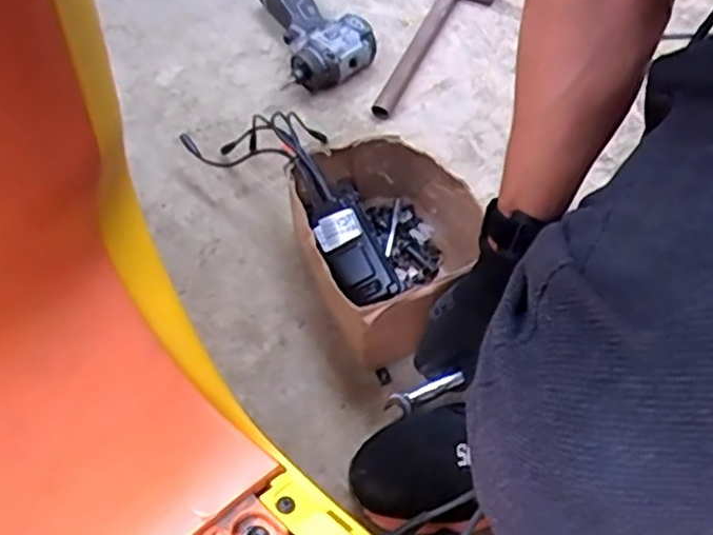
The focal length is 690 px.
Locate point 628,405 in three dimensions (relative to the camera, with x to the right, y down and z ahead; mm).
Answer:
(56, 28, 136)

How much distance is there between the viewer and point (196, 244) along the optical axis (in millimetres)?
769

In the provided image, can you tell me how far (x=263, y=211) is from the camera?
0.796m

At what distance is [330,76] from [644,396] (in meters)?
0.788

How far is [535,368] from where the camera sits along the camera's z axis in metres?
0.158

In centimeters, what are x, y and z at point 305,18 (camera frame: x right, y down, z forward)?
(-6.2, -32.0, 92.2)

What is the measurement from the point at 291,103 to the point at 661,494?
2.656 ft

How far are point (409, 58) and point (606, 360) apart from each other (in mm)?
817

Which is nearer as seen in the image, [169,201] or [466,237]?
[466,237]

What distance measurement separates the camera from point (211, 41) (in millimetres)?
978

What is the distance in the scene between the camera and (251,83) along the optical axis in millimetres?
919

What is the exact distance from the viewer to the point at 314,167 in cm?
66.8

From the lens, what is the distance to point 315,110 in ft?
2.884

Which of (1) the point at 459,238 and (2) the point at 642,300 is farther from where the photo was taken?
(1) the point at 459,238

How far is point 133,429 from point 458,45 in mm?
776

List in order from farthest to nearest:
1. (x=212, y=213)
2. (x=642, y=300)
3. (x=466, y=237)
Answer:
(x=212, y=213)
(x=466, y=237)
(x=642, y=300)

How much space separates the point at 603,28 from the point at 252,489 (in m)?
0.333

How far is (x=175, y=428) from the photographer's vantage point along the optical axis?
318 millimetres

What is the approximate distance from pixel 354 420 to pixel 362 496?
9.5 cm

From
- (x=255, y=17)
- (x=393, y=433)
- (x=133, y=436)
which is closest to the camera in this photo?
(x=133, y=436)

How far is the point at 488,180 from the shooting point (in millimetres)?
793

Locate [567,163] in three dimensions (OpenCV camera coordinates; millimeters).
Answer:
(145, -71, 468)
